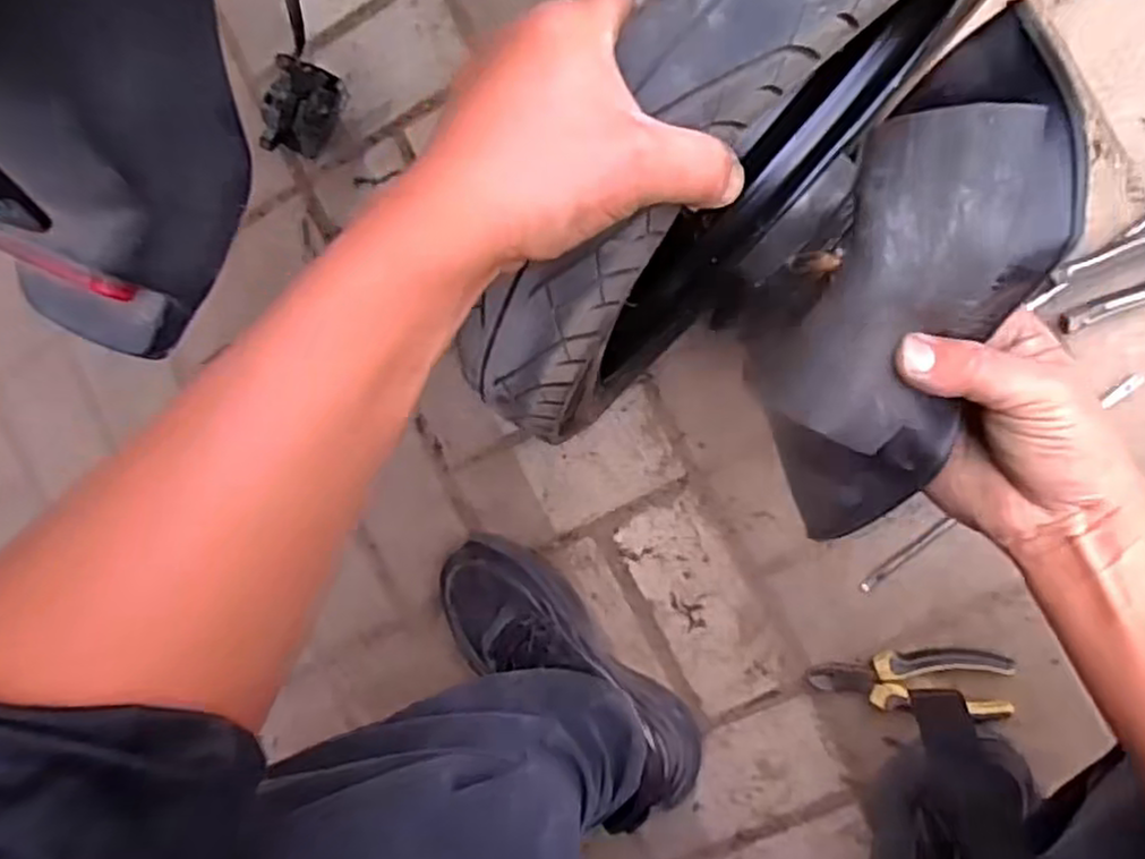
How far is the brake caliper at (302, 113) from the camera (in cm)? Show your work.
Edge pixels: (306, 60), (274, 151)
Actual size across the view ≈ 8.2 cm
Size in pixels = √((306 − 274)² + (151 − 60)²) = 96 px
Focal length ≈ 790 px
Distance = focal length × actual size / size in pixels = 790 × 8.2 / 96 = 67.5 cm
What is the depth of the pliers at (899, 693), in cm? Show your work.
Edge pixels: (809, 684), (1010, 702)
Actual size across the view ≈ 16.2 cm
Size in pixels = √((1010 − 809)² + (702 − 684)²) = 202 px
Distance = focal length × actual size / size in pixels = 790 × 16.2 / 202 = 63.4 cm
